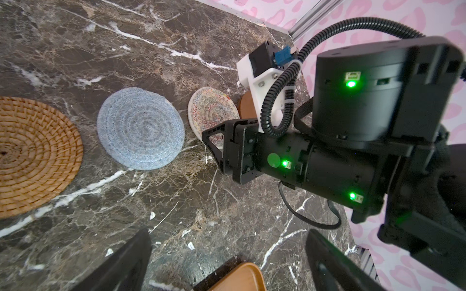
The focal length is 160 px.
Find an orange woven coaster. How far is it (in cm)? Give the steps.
Position in the image: (33, 156)
Endpoints: (41, 102), (41, 205)
Size in pixels = 205 − 102 = 103 px
True size ≈ 9.8 cm
Depth = focal length × true size ÷ size in pixels = 160 × 9.8 ÷ 103 = 15.2 cm
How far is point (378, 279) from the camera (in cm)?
52.5
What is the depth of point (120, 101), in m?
0.212
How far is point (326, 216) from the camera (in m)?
0.434
